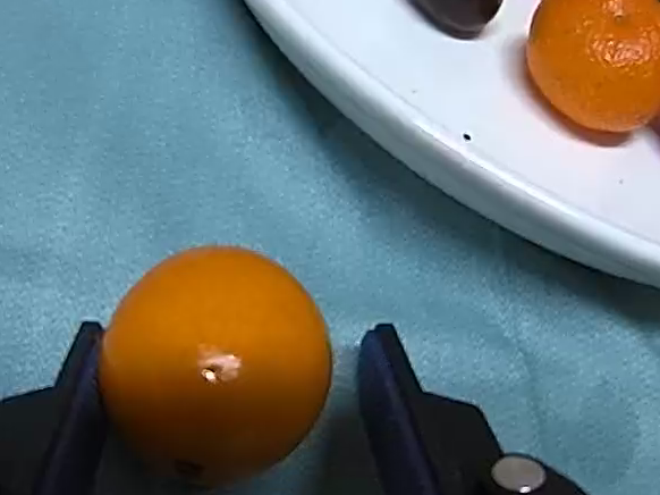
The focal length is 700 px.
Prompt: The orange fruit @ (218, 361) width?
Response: Approx. 3.4 cm.

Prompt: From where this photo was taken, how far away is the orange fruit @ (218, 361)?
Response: Approx. 9.4 cm.

